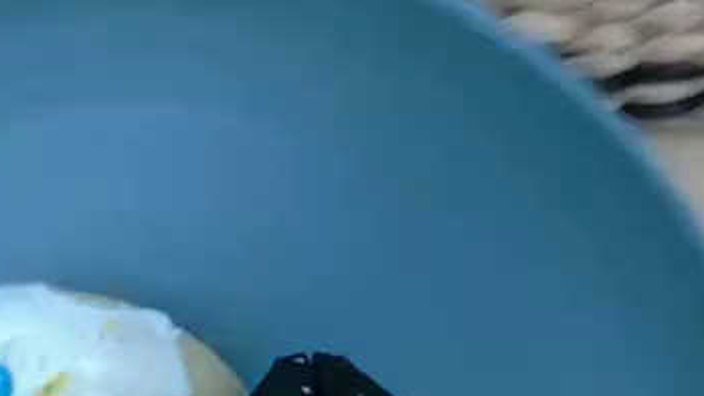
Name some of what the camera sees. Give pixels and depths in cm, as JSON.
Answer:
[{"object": "blue plate", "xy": [440, 150], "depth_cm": 11.4}]

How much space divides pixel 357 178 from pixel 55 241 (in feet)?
0.171

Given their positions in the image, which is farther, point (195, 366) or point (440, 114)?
point (440, 114)

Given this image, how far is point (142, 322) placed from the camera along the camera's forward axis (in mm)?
93

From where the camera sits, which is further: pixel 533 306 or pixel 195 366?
pixel 533 306

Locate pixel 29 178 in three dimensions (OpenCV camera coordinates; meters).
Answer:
(-0.053, -0.003, 0.102)

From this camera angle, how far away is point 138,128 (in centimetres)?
10.4

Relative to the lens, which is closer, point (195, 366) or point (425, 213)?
point (195, 366)

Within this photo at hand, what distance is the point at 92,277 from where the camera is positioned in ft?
0.350

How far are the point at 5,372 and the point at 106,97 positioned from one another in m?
0.045

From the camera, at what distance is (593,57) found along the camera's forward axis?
0.118 m

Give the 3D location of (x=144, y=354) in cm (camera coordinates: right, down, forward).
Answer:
(-3.0, 2.2, 8.9)

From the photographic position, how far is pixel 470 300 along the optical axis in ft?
0.373

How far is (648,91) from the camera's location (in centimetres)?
11.9

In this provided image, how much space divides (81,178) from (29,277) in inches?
0.79

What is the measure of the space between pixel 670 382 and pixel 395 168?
0.184ft

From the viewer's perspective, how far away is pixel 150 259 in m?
0.108

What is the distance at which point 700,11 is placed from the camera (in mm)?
120
